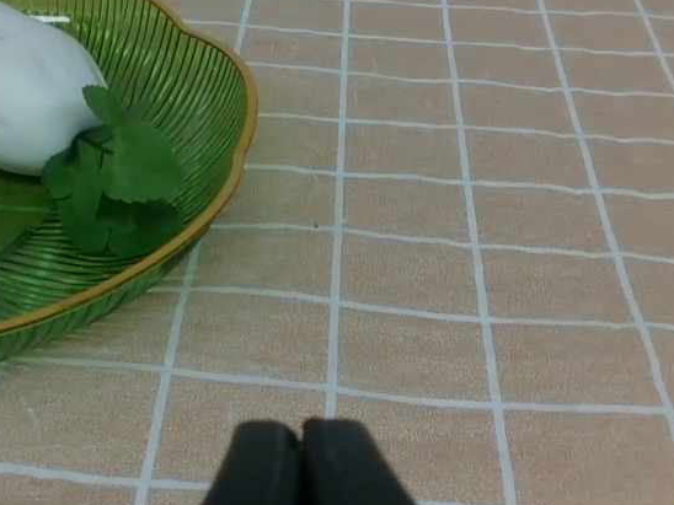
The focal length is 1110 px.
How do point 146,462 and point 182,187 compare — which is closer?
point 146,462

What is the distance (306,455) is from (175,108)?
33.1 centimetres

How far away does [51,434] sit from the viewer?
0.30 m

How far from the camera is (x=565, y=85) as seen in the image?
1.629 feet

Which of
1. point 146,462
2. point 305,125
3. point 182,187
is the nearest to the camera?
point 146,462

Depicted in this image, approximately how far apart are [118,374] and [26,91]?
10.6cm

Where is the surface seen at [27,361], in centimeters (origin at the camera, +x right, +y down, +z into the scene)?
(-9.1, 3.2, 32.6)

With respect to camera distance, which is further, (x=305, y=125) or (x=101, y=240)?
(x=305, y=125)

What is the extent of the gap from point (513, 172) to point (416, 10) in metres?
0.15

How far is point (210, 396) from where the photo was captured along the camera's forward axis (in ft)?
1.06

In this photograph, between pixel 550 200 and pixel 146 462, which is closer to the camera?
pixel 146 462

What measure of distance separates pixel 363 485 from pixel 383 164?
0.34 metres

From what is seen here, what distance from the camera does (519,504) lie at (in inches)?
11.93

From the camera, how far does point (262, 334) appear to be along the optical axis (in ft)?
1.13

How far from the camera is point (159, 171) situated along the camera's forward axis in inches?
14.06

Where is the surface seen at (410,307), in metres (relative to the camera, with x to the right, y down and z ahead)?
(0.023, 0.018, 0.363)

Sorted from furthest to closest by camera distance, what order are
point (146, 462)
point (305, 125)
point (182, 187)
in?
point (305, 125) → point (182, 187) → point (146, 462)

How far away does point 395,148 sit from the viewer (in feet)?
1.45

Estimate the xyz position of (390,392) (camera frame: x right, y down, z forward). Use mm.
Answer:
(16, 41, 331)

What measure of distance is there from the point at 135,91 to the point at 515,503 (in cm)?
22.2

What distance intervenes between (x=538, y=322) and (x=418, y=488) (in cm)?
8.4

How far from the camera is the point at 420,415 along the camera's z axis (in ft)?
1.07

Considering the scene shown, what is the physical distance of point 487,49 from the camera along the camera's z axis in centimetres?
51.8
